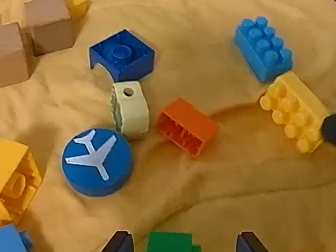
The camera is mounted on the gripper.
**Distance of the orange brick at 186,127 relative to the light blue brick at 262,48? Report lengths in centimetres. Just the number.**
9.1

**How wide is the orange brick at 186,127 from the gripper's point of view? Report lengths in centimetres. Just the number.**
3.2

